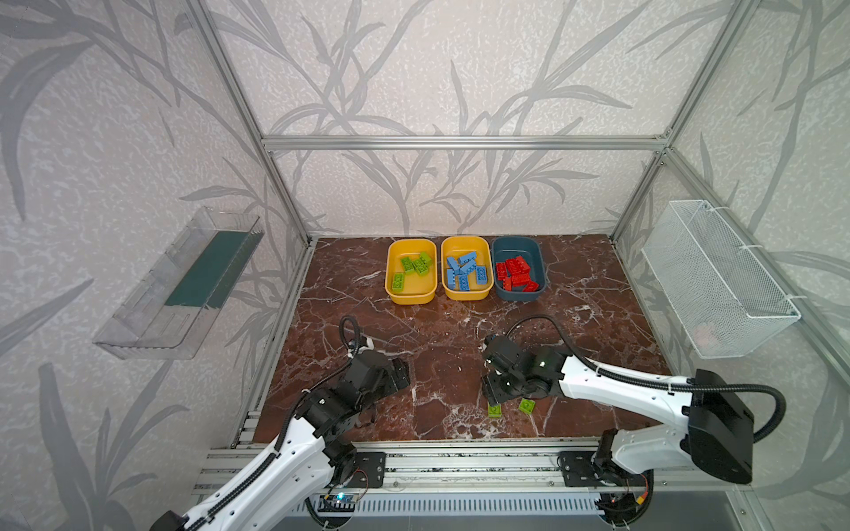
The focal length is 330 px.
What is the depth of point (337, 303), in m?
1.051
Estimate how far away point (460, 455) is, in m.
0.784
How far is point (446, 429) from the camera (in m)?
0.810
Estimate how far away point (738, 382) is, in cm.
76.5
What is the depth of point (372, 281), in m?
1.103
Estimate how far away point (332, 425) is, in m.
0.534
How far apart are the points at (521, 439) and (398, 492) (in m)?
0.313
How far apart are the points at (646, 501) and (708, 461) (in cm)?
37.1
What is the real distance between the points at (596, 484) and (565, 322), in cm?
42.1
